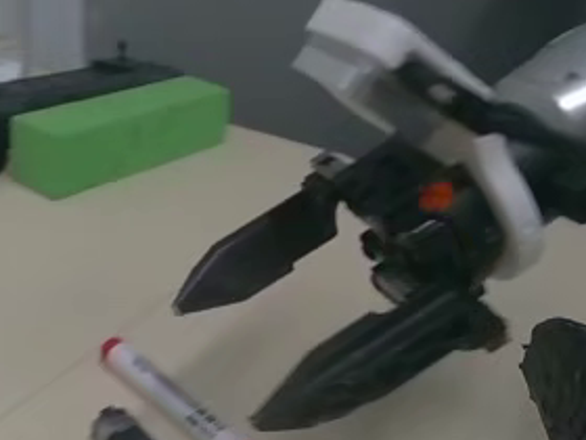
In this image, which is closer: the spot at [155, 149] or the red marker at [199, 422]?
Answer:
red marker at [199, 422]
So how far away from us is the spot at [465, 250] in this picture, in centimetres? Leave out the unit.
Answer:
29.0
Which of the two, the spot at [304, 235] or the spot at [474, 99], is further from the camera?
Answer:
spot at [304, 235]
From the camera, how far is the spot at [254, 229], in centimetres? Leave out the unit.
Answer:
34.9
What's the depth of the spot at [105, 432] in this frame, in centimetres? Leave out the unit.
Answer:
37.8
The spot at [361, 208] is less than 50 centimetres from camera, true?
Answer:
Yes.
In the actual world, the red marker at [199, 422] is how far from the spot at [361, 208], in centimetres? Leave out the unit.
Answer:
14.4
